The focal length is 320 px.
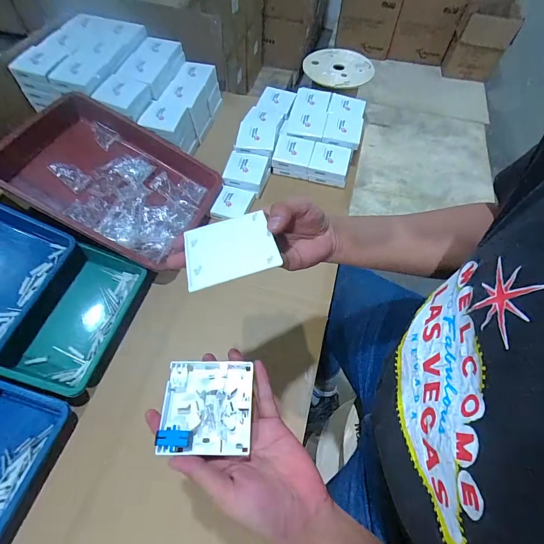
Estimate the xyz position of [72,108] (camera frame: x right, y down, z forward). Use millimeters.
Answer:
(-387, -318, 630)

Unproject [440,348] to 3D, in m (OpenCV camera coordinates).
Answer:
(0.147, 0.066, 0.282)

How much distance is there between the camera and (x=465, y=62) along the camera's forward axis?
2.208 meters

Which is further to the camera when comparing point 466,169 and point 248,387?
point 466,169

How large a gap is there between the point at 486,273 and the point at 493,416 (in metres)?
0.102

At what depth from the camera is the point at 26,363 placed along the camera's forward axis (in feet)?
1.637

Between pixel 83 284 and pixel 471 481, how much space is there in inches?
24.10

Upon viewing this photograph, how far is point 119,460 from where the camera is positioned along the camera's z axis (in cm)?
54.1

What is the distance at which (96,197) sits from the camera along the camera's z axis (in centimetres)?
61.1

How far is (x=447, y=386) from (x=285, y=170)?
600mm

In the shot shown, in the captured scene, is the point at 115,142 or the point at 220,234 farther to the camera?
the point at 115,142

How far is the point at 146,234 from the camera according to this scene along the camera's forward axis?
0.625 meters

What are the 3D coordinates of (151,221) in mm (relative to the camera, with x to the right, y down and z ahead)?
(-236, -99, 634)

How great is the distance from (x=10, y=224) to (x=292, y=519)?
0.604 meters

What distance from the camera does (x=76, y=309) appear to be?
1.852 feet

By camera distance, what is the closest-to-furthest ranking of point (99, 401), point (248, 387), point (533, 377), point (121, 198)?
point (533, 377), point (248, 387), point (99, 401), point (121, 198)

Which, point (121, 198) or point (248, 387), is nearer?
point (248, 387)

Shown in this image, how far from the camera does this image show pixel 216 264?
0.991 ft

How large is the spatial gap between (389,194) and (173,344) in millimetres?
1389

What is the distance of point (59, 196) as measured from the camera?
1.921ft

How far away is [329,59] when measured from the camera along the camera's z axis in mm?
1544

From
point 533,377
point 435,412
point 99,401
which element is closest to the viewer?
point 533,377

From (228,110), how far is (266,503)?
0.890 metres
